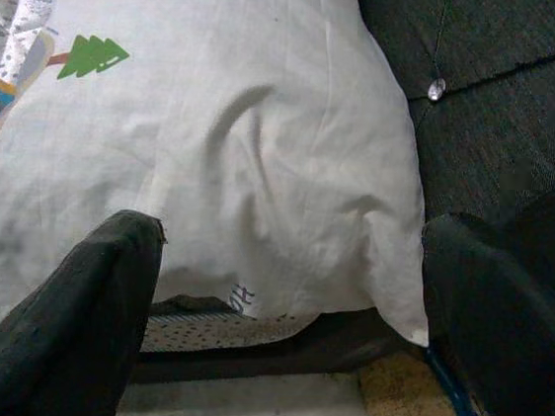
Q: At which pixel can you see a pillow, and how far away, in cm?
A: [242, 146], 25.9 centimeters
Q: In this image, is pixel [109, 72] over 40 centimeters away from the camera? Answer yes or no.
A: no
